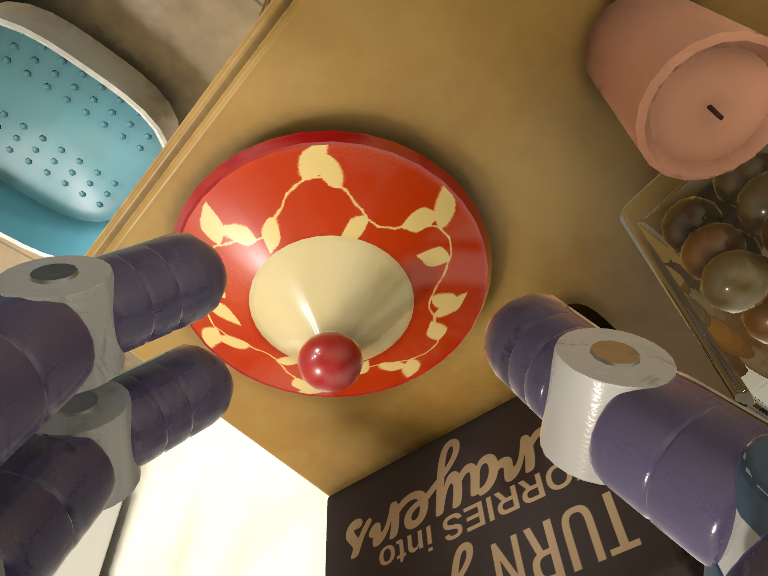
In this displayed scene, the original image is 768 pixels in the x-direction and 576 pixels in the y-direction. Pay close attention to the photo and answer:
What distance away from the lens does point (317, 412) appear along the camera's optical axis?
35.9 centimetres

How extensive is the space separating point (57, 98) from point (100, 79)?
0.169 metres

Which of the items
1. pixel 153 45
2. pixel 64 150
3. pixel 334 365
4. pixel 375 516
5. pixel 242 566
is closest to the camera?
pixel 334 365

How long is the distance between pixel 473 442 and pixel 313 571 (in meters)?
0.354

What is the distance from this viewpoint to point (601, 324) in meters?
0.294

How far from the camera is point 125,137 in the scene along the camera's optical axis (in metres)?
1.033

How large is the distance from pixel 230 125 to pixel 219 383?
162mm

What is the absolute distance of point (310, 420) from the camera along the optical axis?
1.189 feet

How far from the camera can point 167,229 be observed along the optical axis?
0.288 metres

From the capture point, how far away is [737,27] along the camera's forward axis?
189 mm

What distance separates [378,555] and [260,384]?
0.349ft

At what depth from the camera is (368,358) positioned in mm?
300

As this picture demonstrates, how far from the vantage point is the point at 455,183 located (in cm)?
26.8

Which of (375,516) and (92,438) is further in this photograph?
(375,516)

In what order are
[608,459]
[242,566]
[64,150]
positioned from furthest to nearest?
1. [64,150]
2. [242,566]
3. [608,459]

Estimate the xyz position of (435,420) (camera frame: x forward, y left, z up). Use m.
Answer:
(0.367, -0.028, -0.072)

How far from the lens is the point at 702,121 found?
204mm

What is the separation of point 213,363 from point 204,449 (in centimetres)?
96.5

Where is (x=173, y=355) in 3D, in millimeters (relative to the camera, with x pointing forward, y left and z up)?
(125, 39, -13)

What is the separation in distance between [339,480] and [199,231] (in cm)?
19.0

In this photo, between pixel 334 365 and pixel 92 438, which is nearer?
pixel 92 438

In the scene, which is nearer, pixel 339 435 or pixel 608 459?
pixel 608 459

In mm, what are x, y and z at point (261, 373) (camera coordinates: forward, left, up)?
(316, 58, -40)
